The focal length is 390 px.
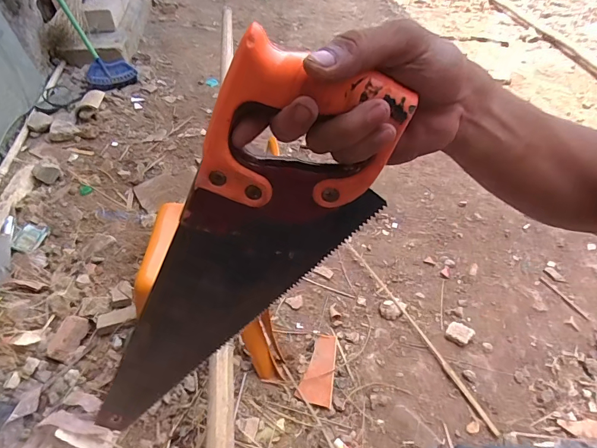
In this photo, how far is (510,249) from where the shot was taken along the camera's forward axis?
40.87 inches

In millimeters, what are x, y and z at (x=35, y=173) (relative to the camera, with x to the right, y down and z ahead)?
(-797, -154, 1198)

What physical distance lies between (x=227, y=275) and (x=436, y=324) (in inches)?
26.69

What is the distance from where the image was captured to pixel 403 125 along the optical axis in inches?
9.09

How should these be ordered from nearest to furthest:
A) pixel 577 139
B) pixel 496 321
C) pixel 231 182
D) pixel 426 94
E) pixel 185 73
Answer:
pixel 426 94 → pixel 231 182 → pixel 577 139 → pixel 496 321 → pixel 185 73

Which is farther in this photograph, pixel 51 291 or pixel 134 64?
pixel 134 64

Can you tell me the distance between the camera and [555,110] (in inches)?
63.36

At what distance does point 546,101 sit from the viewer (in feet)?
5.395

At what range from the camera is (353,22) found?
2.445 metres

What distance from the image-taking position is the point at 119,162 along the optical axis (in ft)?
4.275

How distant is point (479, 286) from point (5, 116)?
1.454m

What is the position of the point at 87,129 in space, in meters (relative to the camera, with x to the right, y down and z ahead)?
(-0.743, -0.333, 1.387)

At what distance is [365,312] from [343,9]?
7.304 feet

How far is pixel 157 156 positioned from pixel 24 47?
65.5 centimetres

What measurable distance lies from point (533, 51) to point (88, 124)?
2069 mm

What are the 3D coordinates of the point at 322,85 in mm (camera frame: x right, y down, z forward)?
(13, -76, 218)

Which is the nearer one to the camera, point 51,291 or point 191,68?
point 51,291

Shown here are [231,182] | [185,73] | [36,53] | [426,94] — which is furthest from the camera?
[185,73]

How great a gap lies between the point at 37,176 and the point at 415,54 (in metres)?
1.307

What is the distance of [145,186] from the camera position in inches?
48.43

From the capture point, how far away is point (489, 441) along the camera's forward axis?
2.303 ft

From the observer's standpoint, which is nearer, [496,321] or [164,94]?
[496,321]

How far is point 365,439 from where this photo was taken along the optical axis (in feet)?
2.348
